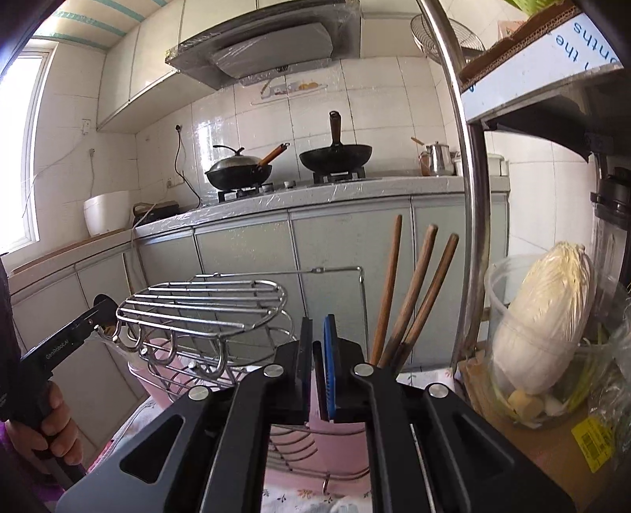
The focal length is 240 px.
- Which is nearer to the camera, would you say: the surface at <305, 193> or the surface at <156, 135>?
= surface at <305, 193>
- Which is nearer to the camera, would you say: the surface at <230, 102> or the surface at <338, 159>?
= surface at <338, 159>
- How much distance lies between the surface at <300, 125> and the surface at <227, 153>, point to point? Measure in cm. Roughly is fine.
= 47
